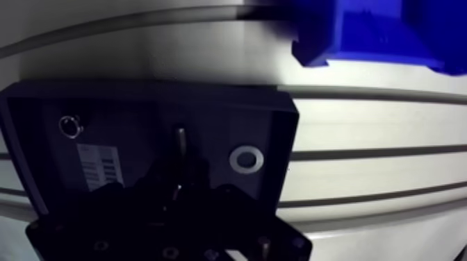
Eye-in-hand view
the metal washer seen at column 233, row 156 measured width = 2.3 centimeters.
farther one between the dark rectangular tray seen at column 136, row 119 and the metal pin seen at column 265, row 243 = The dark rectangular tray.
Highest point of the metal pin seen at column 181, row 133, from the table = 1.6 centimeters.
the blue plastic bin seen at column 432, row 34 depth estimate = 11.8 centimeters.
